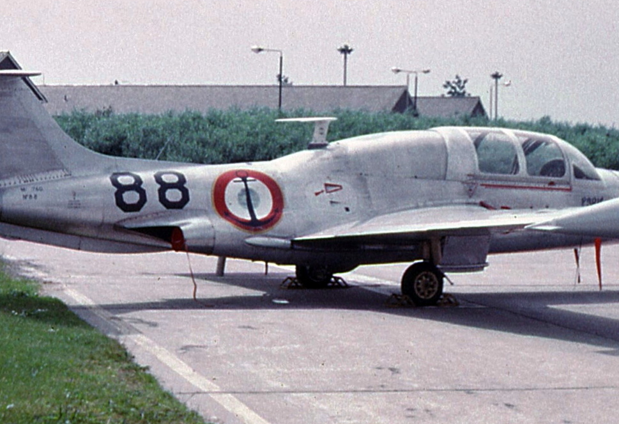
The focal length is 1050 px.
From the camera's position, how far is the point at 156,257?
75.3 ft

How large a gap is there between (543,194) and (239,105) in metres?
55.6

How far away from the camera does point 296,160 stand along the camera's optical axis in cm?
1582

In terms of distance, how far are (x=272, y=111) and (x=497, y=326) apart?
1495 inches

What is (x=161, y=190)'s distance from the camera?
14.5m

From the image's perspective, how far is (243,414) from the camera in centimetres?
805

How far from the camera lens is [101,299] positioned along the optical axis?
15.0 metres

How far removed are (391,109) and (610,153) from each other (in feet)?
74.6

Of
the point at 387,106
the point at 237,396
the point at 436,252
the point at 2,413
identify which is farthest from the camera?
the point at 387,106

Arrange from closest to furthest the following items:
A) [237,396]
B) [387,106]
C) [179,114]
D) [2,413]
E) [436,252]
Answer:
[2,413] < [237,396] < [436,252] < [179,114] < [387,106]

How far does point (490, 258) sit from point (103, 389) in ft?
52.3

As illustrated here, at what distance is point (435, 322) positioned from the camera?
13.4 m

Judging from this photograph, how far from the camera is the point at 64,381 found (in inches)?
336

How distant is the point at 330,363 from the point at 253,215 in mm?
4831

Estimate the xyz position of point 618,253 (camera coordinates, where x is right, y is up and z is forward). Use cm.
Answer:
(751, -101, 2533)

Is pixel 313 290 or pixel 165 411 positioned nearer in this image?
pixel 165 411

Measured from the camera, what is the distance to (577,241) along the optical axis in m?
16.4

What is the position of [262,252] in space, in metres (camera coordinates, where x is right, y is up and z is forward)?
(-0.66, -0.57, 14.80)

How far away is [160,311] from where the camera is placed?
13921 millimetres

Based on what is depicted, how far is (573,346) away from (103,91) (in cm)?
6485

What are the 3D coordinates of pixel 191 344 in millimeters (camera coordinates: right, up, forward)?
(-1269, -1420, 11294)

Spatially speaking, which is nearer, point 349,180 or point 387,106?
point 349,180

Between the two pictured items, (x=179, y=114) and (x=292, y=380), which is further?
(x=179, y=114)
